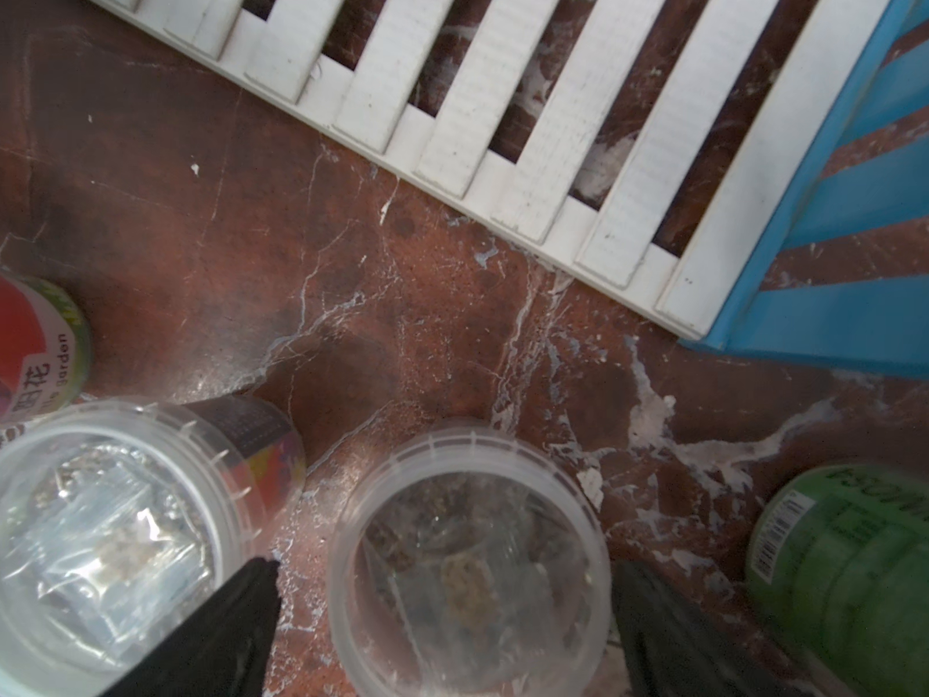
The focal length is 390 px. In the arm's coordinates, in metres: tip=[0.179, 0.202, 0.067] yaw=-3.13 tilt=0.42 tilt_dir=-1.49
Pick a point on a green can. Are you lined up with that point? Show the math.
Green can: pixel (881, 567)
Going straight down, the gripper lands at: (448, 570)
Error right in the image ~ 0.126 m
Error up in the image ~ -0.008 m
Image right, in the arm's axes = (cos(yaw), sin(yaw)) = (cos(-3.13), sin(-3.13)) = (-1.000, -0.012)
Image up, in the arm's axes = (-sin(yaw), cos(yaw)) = (0.012, -1.000)
Move = error right * image right + error up * image up = 0.126 * (-1.000, -0.012) + (-0.008) * (0.012, -1.000) = (-0.126, 0.006) m
Goal = tip + move = (0.179, 0.202) + (-0.126, 0.006) = (0.053, 0.208) m
Length of the move = sqrt((-0.126)**2 + 0.006**2) = 0.126 m
Lined up (within 0.02 m)? 0.126 >= 0.02, so no
